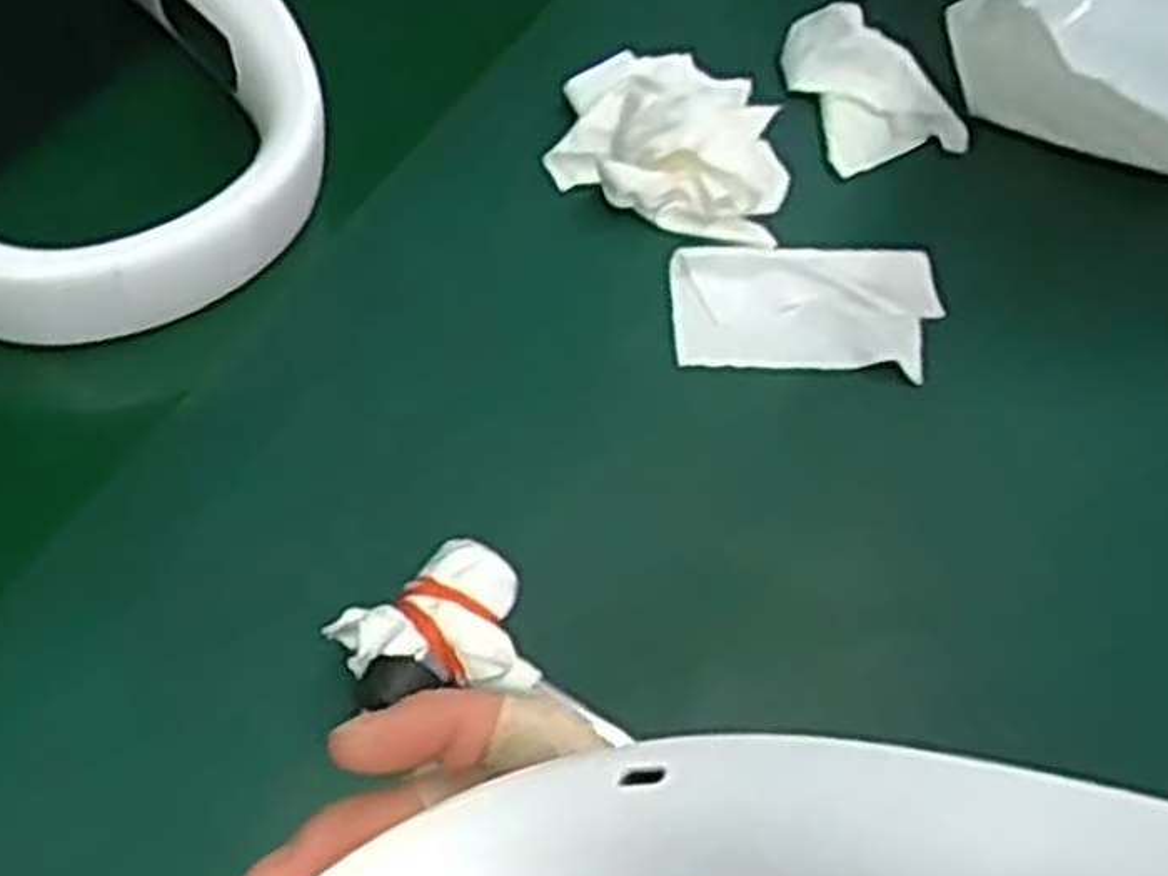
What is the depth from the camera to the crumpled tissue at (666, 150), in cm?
52.2
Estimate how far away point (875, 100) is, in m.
0.535
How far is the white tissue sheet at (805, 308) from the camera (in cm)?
49.1
